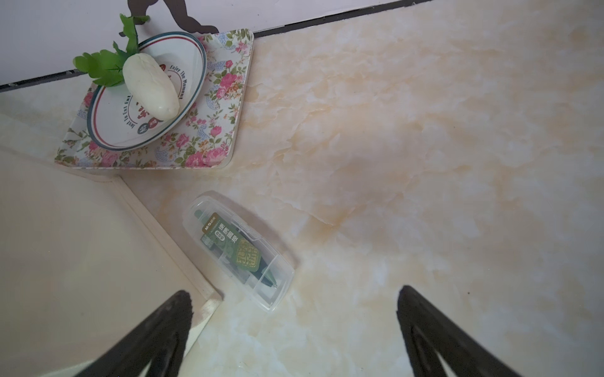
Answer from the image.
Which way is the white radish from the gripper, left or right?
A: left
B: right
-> A
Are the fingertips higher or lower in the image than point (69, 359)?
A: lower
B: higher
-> B
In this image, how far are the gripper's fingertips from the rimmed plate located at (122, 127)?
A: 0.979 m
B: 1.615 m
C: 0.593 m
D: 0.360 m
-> D
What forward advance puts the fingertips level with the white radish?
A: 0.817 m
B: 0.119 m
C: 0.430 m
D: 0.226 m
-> D
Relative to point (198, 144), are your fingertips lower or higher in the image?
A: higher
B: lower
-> B
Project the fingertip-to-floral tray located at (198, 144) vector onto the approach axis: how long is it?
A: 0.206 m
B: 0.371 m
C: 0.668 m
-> A
